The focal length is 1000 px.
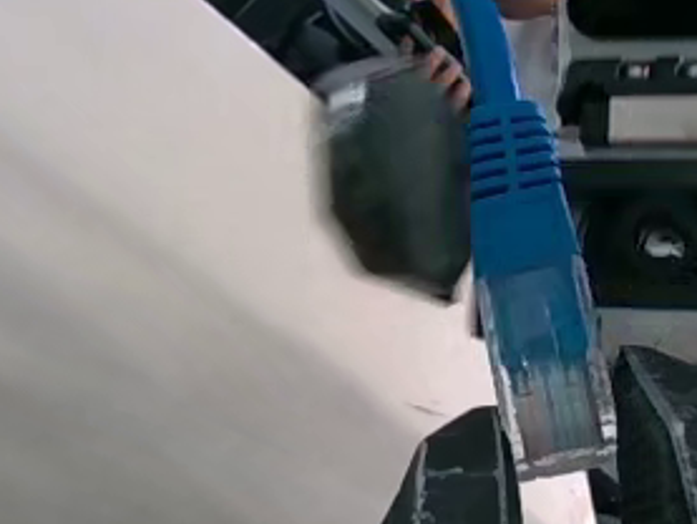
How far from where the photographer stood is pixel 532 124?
0.378ft

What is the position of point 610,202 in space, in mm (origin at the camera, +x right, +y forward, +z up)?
(48, 179, 11)

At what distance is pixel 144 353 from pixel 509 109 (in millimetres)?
225

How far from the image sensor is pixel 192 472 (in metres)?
0.289

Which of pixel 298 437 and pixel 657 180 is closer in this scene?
pixel 657 180

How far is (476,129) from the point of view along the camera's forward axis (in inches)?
4.59

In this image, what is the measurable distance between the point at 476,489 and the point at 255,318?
0.315 metres

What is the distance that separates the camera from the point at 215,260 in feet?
1.315

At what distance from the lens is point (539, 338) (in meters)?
0.101

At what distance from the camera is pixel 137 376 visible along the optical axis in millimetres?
308

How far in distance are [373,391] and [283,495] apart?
0.098 meters

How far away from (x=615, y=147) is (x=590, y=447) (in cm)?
9.8

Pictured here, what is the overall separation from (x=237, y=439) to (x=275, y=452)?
1.5 cm

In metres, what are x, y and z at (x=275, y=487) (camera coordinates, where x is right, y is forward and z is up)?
(-0.022, 0.308, -0.070)

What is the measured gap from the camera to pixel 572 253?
4.28 inches

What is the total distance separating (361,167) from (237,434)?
0.665 ft

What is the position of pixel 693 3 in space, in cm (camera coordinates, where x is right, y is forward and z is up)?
(6.2, 17.9, 4.7)

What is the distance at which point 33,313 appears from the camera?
301 millimetres

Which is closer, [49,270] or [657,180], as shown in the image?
[657,180]

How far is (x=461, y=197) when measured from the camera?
0.434 feet

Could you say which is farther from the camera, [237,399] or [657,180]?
[237,399]
